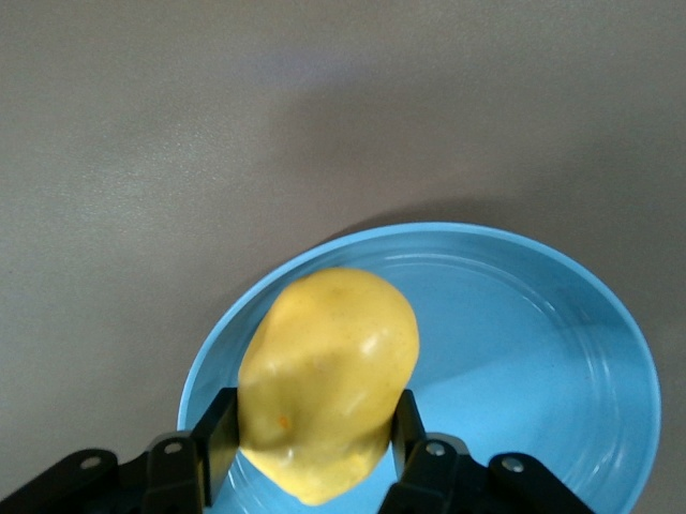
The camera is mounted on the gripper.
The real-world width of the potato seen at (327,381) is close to 6 cm.
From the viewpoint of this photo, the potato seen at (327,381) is 13 cm away.
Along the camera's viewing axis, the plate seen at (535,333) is 18 cm out.
